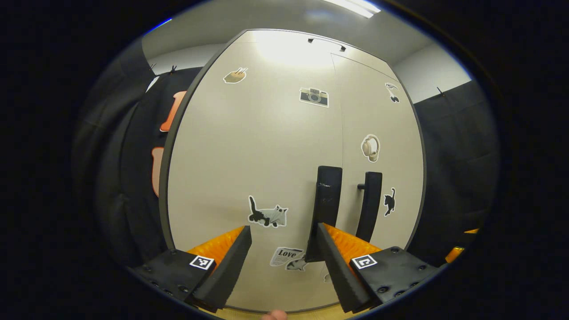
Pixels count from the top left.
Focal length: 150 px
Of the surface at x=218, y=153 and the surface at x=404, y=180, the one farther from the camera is the surface at x=404, y=180.
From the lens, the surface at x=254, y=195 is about 184 mm away.
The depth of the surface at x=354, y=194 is 199 mm.
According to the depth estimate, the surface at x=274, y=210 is 183 mm from the camera.
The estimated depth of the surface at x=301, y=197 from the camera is 190 mm.
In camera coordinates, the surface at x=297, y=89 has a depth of 220 mm.
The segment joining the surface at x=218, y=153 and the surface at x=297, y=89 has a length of 179 mm.
